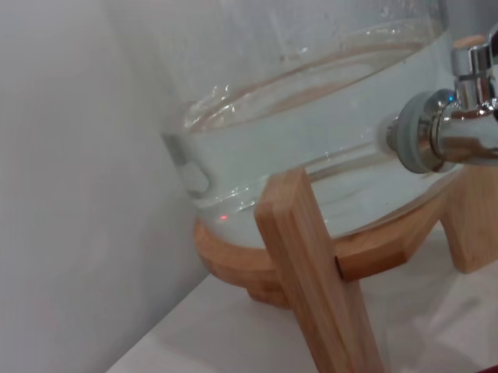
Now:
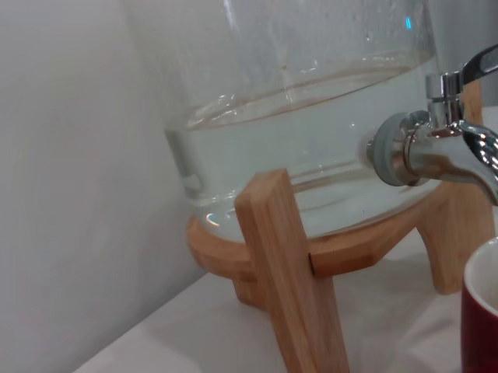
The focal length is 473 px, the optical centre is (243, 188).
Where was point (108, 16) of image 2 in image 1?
[81, 11]
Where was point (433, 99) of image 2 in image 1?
[460, 77]
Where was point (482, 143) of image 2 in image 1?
out of view
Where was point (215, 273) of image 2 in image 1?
[232, 283]
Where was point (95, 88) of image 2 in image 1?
[75, 91]
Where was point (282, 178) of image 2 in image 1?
[302, 180]
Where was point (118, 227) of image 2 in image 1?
[116, 234]
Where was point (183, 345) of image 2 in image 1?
[198, 352]
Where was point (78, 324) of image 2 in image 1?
[86, 340]
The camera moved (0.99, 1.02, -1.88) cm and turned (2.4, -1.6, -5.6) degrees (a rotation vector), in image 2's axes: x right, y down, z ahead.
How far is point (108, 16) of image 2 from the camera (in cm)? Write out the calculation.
Same point in image 1: (81, 11)
Lens distortion: small
With the camera's turn undone = (81, 11) rotated by (-2.4, 1.6, 5.6) degrees = (115, 21)
Parallax in x = 115 - 108 = 7 px, too small to triangulate
Depth by eye ≈ 36.9 cm
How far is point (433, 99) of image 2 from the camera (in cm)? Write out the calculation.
Same point in image 1: (460, 77)
Lens distortion: small
With the camera's turn undone = (460, 77) rotated by (-2.4, 1.6, 5.6) degrees = (483, 119)
Parallax in x = 483 - 433 = 50 px
Pixels from centre = 483 - 243 = 240 px
Depth = (focal length × move right - pixels from centre × move ahead) / parallax = (473 × 0.99 - 240 × (-1.88)) / 50 = (468.27 - (-451.2)) / 50 = 919.47 / 50 = 18.4 cm
